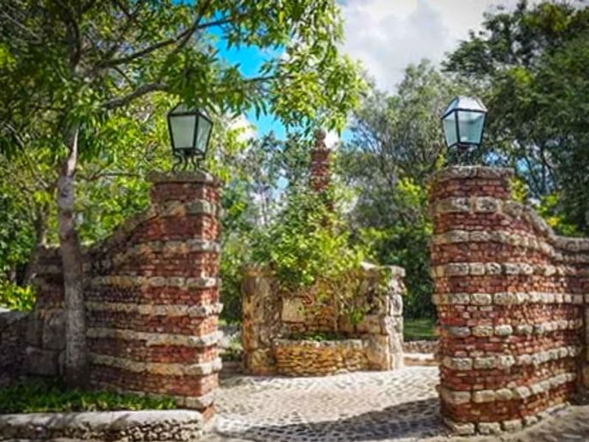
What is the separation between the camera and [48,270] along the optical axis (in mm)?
7354

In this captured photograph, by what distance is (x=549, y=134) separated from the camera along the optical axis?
18.7 metres

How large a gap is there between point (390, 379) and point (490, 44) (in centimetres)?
1561

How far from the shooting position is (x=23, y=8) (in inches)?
287

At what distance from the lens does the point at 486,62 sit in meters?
21.1

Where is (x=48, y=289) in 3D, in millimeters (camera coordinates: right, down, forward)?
(-3265, 903, 7417)

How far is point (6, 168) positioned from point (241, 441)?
24.8ft

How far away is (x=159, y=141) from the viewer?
996cm

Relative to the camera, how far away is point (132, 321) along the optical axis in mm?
6642

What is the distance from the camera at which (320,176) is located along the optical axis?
12.5 meters

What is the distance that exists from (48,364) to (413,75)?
71.5 feet

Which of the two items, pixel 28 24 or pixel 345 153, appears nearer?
pixel 28 24

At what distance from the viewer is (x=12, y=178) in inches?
434

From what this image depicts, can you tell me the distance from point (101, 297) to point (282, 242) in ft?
15.4

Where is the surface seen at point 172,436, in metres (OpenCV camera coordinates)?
(-1.31, 2.31, 5.99)

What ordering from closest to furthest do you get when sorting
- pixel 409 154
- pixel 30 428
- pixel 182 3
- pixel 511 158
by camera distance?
pixel 30 428, pixel 182 3, pixel 511 158, pixel 409 154

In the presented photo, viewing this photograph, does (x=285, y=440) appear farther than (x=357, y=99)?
No

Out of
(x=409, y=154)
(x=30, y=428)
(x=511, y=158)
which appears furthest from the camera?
(x=409, y=154)

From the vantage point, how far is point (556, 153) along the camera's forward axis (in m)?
18.5

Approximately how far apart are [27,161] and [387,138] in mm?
19221

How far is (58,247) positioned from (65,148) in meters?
1.39

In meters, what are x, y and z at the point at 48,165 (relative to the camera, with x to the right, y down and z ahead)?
(-4.19, -0.94, 9.51)

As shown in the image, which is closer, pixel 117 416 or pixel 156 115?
pixel 117 416
